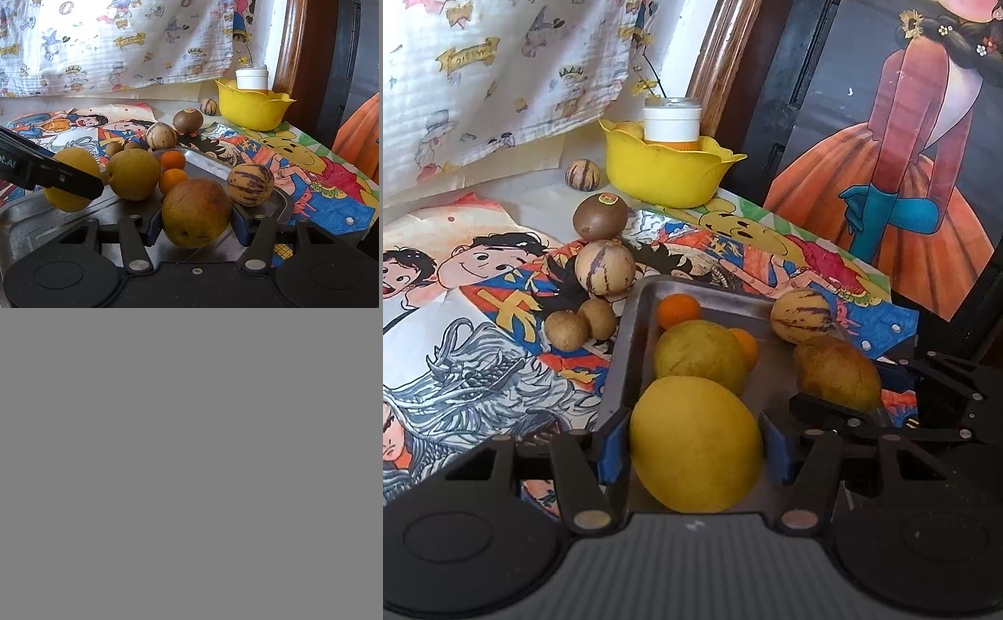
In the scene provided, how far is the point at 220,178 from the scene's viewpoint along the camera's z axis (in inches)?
10.37

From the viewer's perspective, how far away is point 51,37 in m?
0.29

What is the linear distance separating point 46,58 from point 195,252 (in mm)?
456

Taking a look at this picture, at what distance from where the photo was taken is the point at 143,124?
0.43m

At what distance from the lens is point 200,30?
17.58 inches

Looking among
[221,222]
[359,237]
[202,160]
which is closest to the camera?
[221,222]

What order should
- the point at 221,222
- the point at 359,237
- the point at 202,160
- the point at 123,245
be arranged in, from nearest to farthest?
the point at 123,245
the point at 221,222
the point at 359,237
the point at 202,160

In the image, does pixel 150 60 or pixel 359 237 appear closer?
pixel 359 237

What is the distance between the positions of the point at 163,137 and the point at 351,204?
283 millimetres

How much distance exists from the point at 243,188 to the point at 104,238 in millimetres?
147

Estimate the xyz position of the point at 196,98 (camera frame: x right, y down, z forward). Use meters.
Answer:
(0.021, -0.163, 0.567)

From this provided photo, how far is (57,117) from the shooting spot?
393 millimetres

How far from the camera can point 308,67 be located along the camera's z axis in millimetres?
500

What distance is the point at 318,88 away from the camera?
57.2cm

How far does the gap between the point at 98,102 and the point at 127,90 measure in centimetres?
8.2

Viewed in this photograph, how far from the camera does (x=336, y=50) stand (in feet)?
1.66

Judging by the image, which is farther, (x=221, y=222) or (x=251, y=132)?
(x=251, y=132)

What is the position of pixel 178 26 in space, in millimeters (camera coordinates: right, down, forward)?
(-31, -326, 431)

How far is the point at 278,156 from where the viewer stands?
0.954 feet

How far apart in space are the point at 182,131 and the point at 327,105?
0.58 metres

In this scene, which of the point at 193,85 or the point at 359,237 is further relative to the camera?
the point at 193,85

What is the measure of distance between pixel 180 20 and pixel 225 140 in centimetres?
33.2

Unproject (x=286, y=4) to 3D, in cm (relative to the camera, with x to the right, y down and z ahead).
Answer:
(30.2, -48.7, 44.1)
